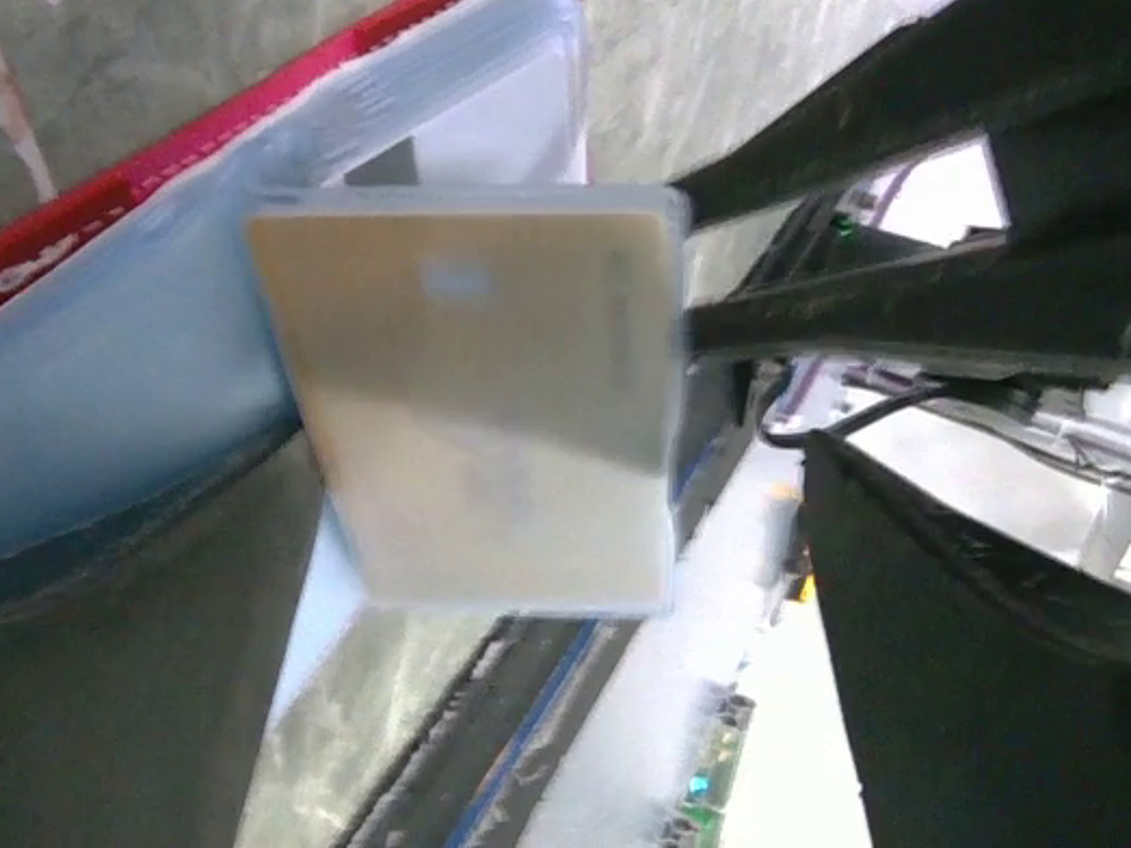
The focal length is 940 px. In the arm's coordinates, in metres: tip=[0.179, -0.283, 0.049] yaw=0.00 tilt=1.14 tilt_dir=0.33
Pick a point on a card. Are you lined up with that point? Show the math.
Card: at (470, 383)
Where the gripper would land if lowered vertically: (558, 444)
Gap right in the picture ≈ -0.014 m
Gap up in the picture ≈ 0.020 m
Picture right, in the arm's axes = (cos(yaw), sin(yaw)) = (cos(0.00), sin(0.00)) = (1.000, 0.000)
Picture up, in the arm's axes = (-sin(yaw), cos(yaw)) = (0.000, 1.000)
Move = gap right * picture right + gap up * picture up = -0.014 * (1.000, 0.000) + 0.020 * (0.000, 1.000) = (-0.014, 0.020) m
Target = tip + move = (0.179, -0.283) + (-0.014, 0.020) = (0.165, -0.263) m
Length of the move = sqrt((-0.014)^2 + 0.020^2) = 0.024 m
Lined up (within 0.02 m)? 0.024 >= 0.02, so no
